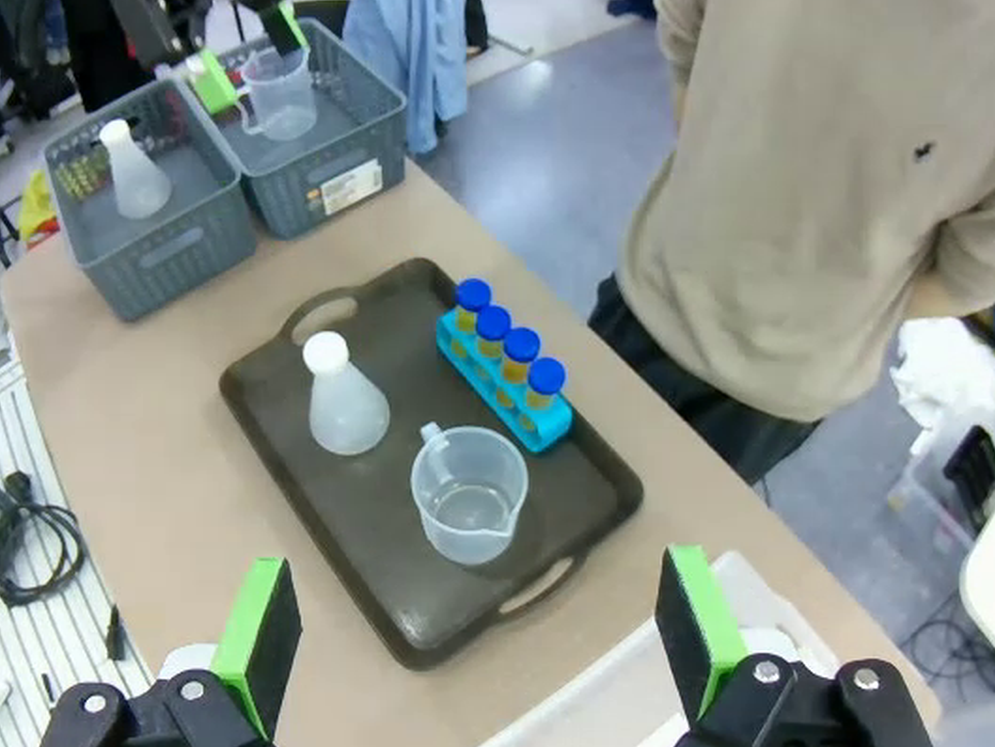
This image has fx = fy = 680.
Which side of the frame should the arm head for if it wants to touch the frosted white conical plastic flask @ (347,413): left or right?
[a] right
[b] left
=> b
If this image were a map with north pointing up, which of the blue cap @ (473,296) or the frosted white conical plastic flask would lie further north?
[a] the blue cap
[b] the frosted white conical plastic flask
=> a
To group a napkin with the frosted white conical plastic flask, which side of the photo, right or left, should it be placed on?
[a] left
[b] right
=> a
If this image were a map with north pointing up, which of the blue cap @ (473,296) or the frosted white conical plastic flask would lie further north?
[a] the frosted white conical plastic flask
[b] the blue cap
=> b
